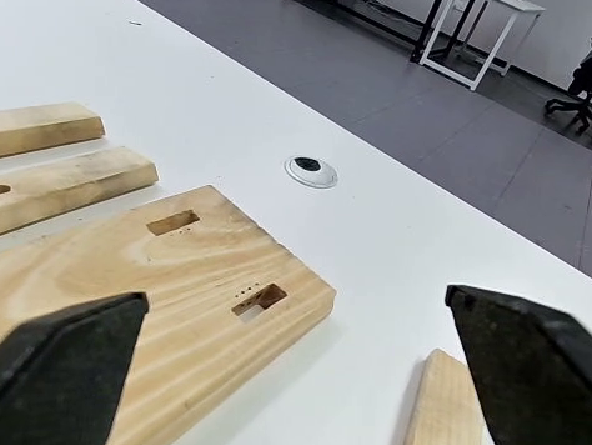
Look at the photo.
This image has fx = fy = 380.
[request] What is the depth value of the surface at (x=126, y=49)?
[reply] roughly 47.6 cm
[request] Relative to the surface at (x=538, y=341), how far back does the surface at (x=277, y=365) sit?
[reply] roughly 16.0 cm
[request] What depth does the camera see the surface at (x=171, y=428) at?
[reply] roughly 16.3 cm
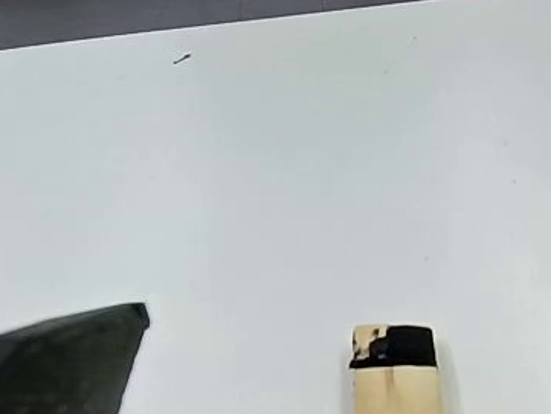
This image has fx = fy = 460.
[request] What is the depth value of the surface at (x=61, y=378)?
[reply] roughly 7.1 cm
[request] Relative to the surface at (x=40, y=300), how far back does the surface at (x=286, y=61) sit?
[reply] roughly 17.5 cm
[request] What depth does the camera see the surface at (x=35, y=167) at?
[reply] roughly 34.3 cm
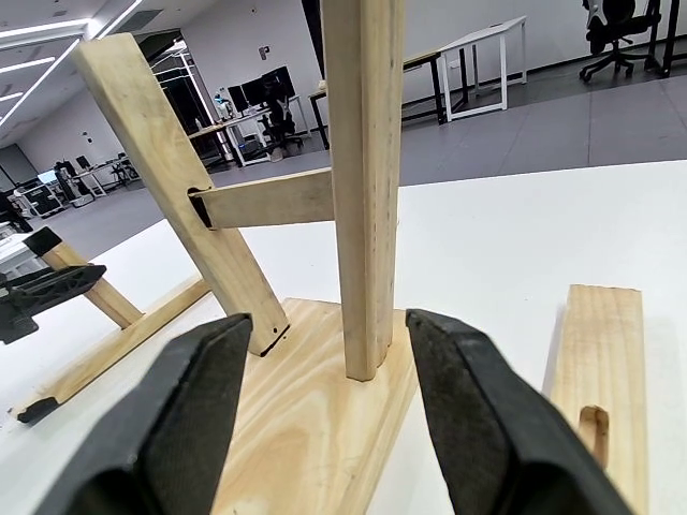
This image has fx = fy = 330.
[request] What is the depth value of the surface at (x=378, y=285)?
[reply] roughly 17.7 cm
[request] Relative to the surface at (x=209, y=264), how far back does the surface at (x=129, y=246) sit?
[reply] roughly 50.6 cm
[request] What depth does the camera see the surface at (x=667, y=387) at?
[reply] roughly 16.7 cm
